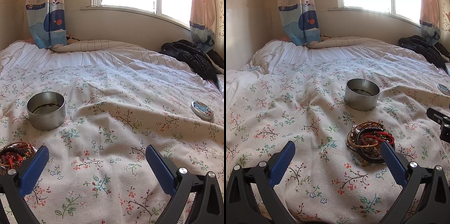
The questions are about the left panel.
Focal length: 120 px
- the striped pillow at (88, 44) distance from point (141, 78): 61 centimetres
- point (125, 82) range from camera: 43 centimetres
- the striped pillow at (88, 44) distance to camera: 82 centimetres
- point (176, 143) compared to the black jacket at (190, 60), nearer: Point (176, 143)
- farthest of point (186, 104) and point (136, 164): Point (186, 104)
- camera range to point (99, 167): 18 centimetres
